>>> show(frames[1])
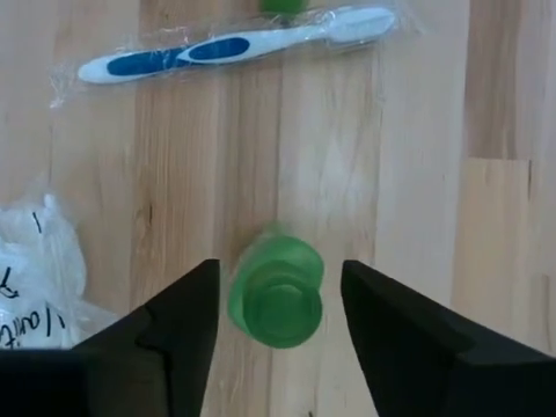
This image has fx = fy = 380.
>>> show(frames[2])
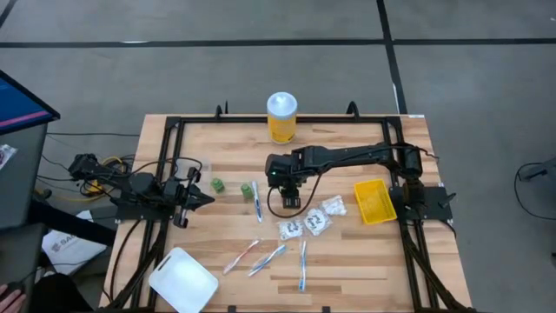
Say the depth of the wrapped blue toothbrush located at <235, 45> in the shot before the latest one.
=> 18.6 centimetres
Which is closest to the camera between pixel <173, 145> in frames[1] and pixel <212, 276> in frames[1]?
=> Pixel <212, 276> in frames[1]
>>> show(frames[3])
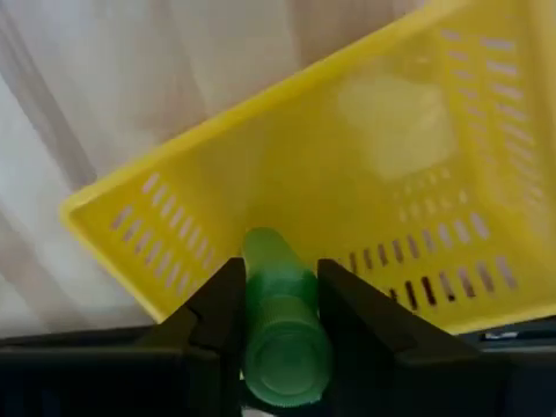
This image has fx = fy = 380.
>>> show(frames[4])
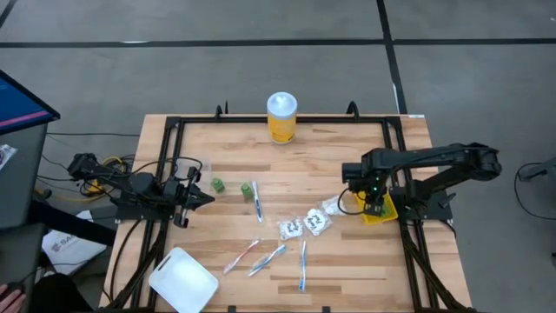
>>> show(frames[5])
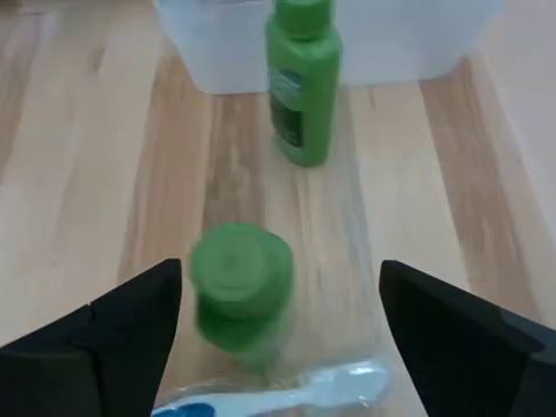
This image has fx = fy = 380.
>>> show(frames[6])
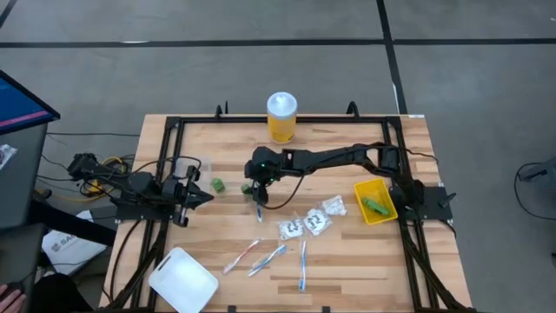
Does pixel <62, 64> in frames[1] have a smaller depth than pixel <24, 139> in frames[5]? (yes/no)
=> Yes
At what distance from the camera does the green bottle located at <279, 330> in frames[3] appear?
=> 8.1 centimetres
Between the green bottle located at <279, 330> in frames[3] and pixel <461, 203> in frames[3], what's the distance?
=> 12.6 centimetres
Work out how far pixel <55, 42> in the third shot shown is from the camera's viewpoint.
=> 14.9 centimetres
